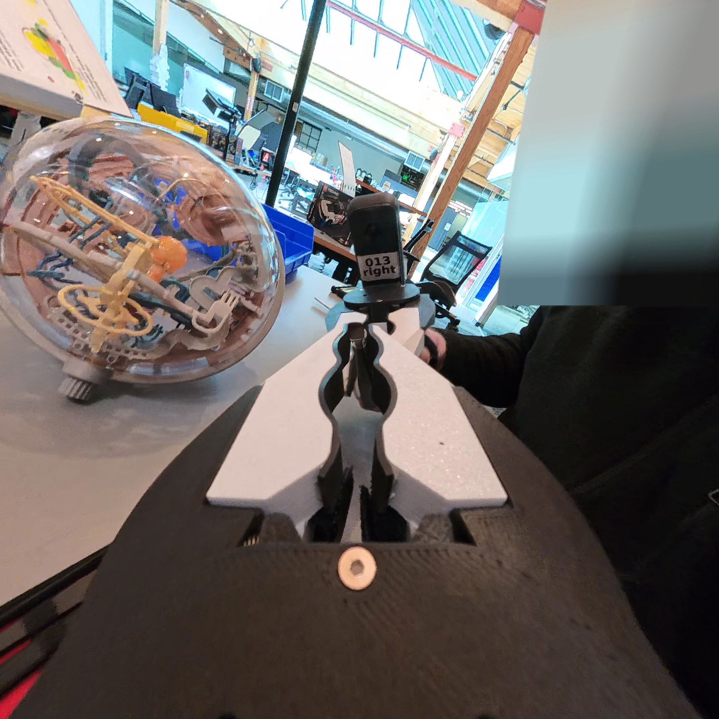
[INFO] camera depth of point (81, 397) (inches): 9.2
[INFO] depth difference (point (536, 376) farther than point (24, 585)) (inches): 7.2
[INFO] distance from camera to point (513, 69) (inches): 124.8
[INFO] d(point (191, 173), point (513, 69)) (inches): 177.5
[INFO] point (571, 354) z-depth (inches): 11.7
[INFO] farther object (point (383, 382) | point (191, 173)): point (191, 173)
